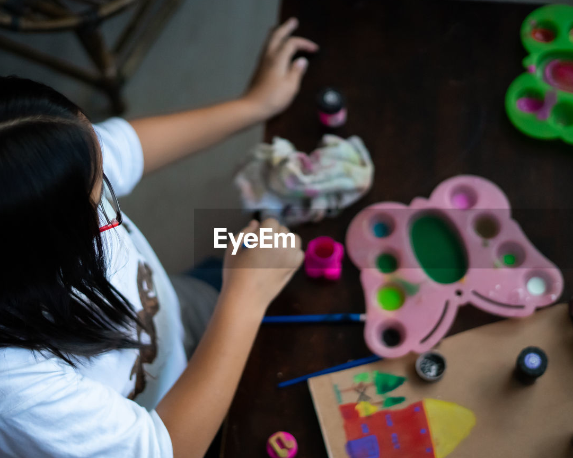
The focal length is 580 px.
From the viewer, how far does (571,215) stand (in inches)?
28.8

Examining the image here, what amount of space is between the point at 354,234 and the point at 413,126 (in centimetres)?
19

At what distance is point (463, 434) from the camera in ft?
2.02

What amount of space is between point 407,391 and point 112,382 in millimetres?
337

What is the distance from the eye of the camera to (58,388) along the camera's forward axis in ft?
1.81

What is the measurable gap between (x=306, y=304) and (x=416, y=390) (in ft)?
0.55

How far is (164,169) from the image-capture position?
157cm

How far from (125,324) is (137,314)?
0.08 metres

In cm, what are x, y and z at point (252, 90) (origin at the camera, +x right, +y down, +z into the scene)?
(-5, -21, 88)

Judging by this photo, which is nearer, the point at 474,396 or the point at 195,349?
the point at 474,396

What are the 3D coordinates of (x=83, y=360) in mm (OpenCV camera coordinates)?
(-215, 140, 614)

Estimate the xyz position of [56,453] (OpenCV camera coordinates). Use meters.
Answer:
(-0.22, 0.21, 0.54)

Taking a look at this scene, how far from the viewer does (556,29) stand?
85 centimetres

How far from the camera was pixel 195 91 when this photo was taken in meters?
1.66

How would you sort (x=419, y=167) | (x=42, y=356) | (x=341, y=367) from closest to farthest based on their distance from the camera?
(x=42, y=356)
(x=341, y=367)
(x=419, y=167)

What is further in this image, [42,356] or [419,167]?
[419,167]

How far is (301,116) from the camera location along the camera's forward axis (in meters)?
0.86

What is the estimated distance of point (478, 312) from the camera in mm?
687

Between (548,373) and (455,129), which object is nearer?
(548,373)

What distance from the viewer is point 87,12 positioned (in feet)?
4.21

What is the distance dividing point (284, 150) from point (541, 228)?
0.35m

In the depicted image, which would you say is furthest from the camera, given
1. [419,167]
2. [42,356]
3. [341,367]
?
[419,167]

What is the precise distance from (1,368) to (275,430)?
29cm
